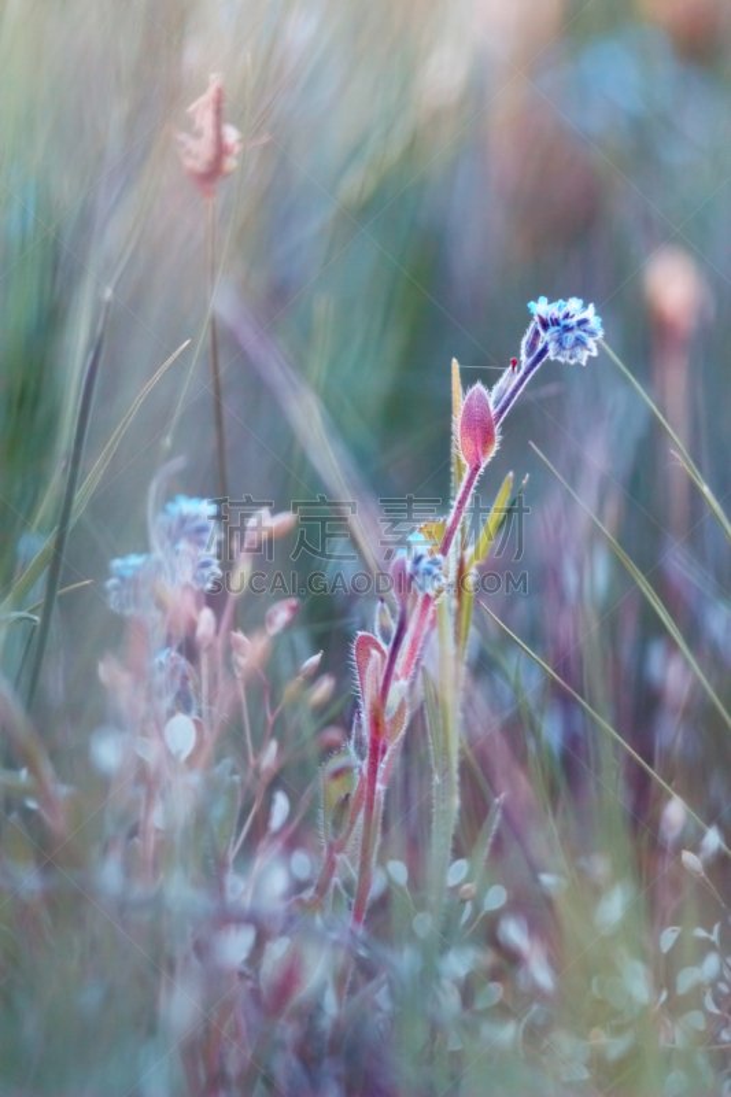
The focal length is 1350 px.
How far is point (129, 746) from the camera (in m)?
0.160
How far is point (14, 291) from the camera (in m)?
0.170
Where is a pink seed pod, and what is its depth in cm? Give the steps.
Location: (209, 140)
Endpoints: (206, 196), (213, 74)
Size in the image = √((213 - 206)² + (196 - 74)²) = 122 px
True size ≈ 1.5 cm
Distance = focal length × true size / size in the image = 1350 × 1.5 / 122 = 16.6 cm
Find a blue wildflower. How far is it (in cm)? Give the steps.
Location: (168, 557)
Endpoints: (113, 609), (211, 516)
Size in the image = √((211 - 113)² + (609 - 516)²) = 135 px
True size ≈ 1.6 cm
Distance = focal length × true size / size in the image = 1350 × 1.6 / 135 = 16.0 cm
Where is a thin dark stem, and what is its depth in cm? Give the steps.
Location: (69, 497)
Endpoints: (28, 702), (110, 291)
Size in the image = √((110 - 28)² + (702 - 291)²) = 419 px
True size ≈ 4.9 cm
Distance = focal length × true size / size in the image = 1350 × 4.9 / 419 = 15.8 cm
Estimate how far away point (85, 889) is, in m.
0.158
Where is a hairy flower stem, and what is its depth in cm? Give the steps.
Location: (445, 760)
Endpoints: (436, 930), (447, 606)
Size in the image = √((447 - 436)² + (930 - 606)²) = 324 px
True size ≈ 3.7 cm
Distance = focal length × true size / size in the image = 1350 × 3.7 / 324 = 15.4 cm
